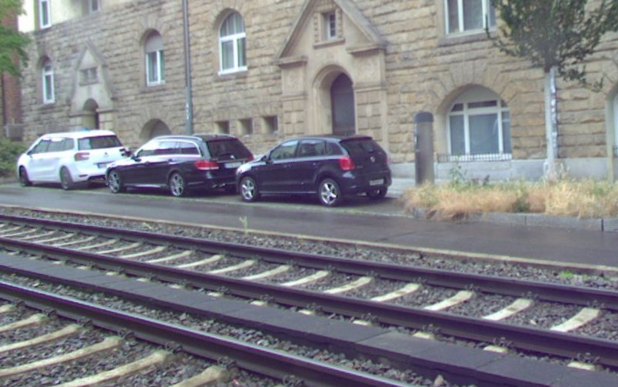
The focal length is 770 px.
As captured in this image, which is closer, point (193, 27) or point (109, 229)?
point (109, 229)

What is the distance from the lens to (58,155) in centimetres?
2335

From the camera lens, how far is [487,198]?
1289 cm

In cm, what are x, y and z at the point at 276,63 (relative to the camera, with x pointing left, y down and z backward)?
(95, -376, -2277)

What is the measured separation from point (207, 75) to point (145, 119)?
3.97 m

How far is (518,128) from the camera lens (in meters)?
17.4

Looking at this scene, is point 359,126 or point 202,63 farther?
point 202,63

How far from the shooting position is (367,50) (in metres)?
20.1

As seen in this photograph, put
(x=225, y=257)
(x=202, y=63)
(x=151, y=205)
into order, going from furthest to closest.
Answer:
(x=202, y=63) → (x=151, y=205) → (x=225, y=257)

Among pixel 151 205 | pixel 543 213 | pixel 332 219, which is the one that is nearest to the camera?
pixel 543 213

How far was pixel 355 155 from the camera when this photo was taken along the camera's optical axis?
51.8 feet

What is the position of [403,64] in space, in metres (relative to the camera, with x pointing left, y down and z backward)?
(-2.49, -3.28, -19.78)

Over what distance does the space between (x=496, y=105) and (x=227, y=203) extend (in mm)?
6804

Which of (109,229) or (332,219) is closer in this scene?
(109,229)

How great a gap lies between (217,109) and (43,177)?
18.6 ft

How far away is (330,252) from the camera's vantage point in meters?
9.71

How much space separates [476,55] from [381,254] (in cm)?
1017

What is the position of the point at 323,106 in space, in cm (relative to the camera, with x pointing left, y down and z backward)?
(-45, -249, -2242)

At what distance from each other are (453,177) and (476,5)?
5351mm

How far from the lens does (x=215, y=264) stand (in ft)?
32.6

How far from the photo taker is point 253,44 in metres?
23.9

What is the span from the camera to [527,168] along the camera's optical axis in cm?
1730

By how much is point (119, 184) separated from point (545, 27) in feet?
41.7
